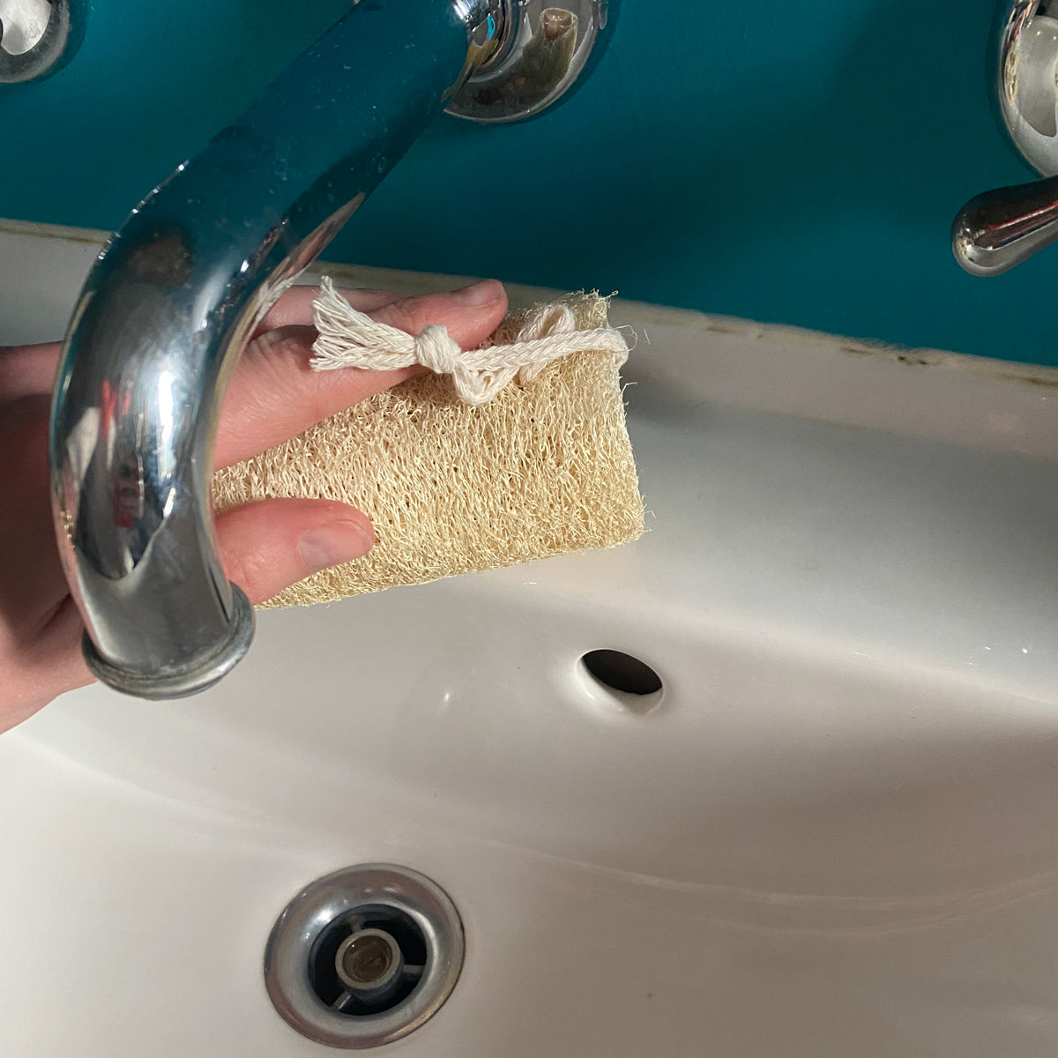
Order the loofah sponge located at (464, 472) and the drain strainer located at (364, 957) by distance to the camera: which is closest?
loofah sponge

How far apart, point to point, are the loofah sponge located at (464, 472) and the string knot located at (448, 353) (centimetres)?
3.9

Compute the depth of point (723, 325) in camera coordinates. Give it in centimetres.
48.7

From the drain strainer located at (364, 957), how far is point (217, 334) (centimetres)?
28.3

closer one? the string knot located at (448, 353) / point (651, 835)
string knot located at (448, 353)

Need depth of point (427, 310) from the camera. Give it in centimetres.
41.2

